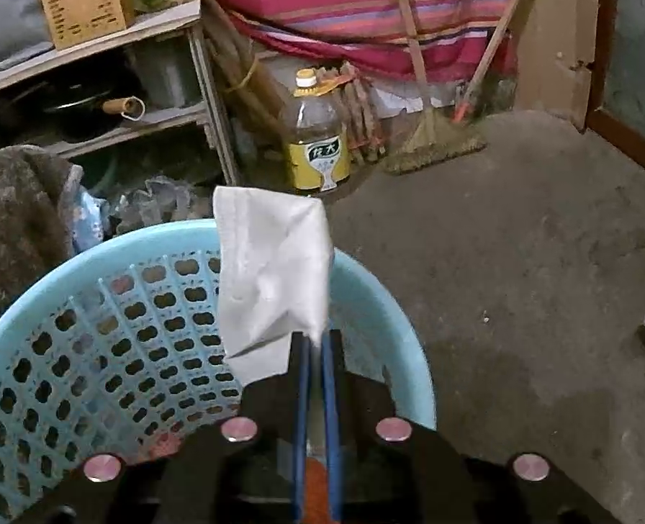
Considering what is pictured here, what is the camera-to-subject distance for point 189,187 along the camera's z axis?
99.2 cm

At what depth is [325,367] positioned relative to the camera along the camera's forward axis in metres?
0.112

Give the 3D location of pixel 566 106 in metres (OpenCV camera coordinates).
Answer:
(0.848, -0.519, 1.300)

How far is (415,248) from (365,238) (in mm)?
119

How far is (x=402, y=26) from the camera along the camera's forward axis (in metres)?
1.115

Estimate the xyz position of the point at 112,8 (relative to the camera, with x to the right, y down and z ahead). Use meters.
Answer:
(-0.364, -0.432, 0.614)

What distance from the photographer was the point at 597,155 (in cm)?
116.6

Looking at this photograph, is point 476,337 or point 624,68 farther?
point 624,68

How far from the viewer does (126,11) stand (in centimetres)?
64.0

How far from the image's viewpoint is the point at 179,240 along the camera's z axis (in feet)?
0.894

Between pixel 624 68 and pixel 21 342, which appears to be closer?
pixel 21 342

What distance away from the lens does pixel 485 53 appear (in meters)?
1.202

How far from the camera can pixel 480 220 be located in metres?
1.019

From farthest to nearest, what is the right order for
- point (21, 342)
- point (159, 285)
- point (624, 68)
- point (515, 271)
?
point (624, 68) → point (515, 271) → point (159, 285) → point (21, 342)

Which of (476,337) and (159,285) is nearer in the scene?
(159,285)

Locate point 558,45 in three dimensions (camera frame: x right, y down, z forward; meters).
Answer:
(0.792, -0.701, 1.195)

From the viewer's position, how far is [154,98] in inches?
31.42

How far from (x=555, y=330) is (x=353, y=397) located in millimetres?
818

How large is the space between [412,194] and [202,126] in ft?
1.843

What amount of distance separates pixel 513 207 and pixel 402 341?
0.966m

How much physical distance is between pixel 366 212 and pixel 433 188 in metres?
0.199

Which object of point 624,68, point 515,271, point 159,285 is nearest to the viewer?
point 159,285

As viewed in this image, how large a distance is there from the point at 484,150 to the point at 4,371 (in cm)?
128.5
